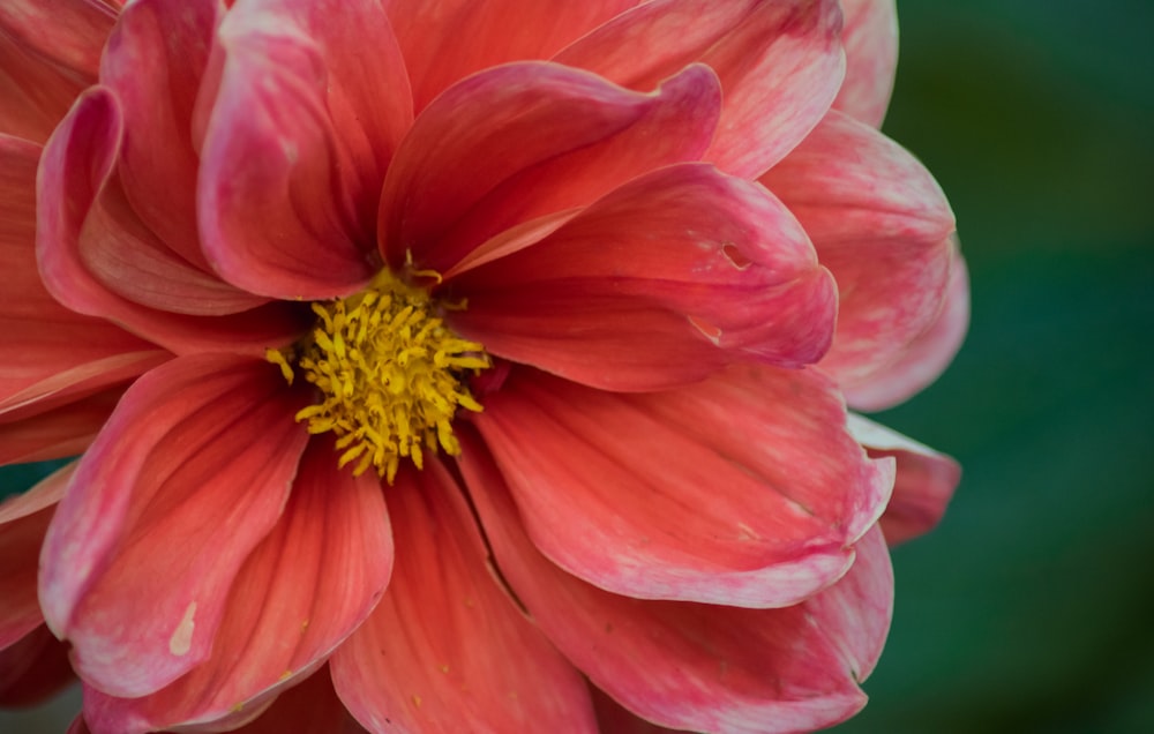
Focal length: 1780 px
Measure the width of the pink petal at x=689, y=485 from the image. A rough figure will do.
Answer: 2cm
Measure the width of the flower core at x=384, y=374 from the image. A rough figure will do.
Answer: 2cm
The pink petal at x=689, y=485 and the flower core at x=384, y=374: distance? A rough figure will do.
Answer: 3cm
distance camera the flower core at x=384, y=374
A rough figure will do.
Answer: 17cm
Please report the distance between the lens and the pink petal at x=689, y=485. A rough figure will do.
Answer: 17cm
